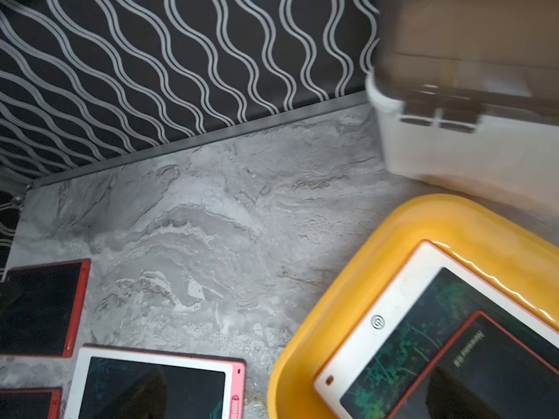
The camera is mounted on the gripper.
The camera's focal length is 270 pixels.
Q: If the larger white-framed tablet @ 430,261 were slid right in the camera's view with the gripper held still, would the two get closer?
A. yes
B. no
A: B. no
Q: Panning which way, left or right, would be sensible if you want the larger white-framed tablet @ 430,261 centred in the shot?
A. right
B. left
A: A. right
